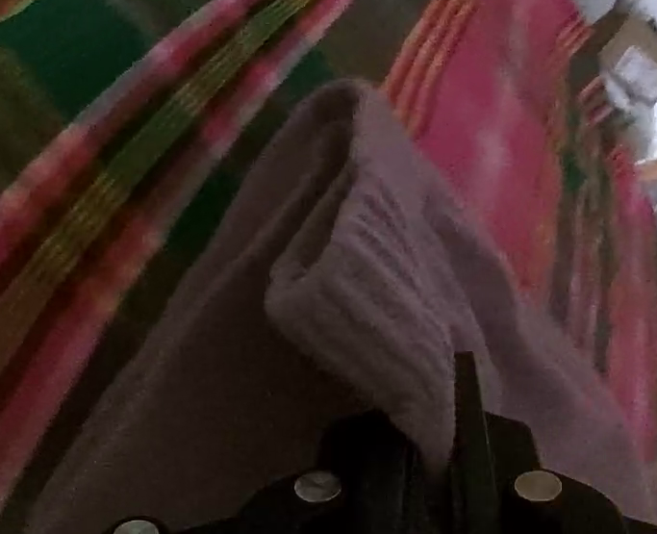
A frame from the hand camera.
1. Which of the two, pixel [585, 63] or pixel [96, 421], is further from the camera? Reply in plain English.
Probably pixel [585, 63].
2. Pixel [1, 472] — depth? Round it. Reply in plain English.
Around 4 inches.
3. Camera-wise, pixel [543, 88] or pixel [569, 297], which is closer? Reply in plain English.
That would be pixel [569, 297].
